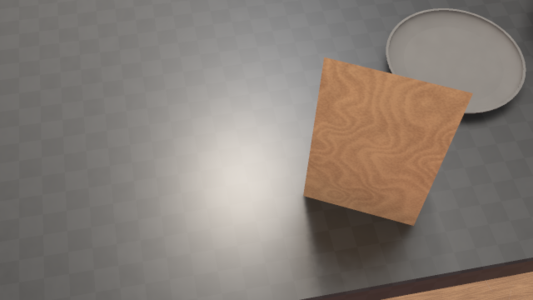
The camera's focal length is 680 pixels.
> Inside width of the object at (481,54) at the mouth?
approx. 13 cm
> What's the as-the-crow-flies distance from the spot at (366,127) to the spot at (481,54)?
approx. 26 cm
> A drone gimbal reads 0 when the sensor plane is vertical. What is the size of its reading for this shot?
approx. 56 deg
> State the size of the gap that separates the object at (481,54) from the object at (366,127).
approx. 7 cm
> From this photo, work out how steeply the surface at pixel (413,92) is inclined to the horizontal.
approx. 90 deg
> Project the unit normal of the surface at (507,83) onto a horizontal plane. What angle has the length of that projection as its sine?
approx. 14 deg
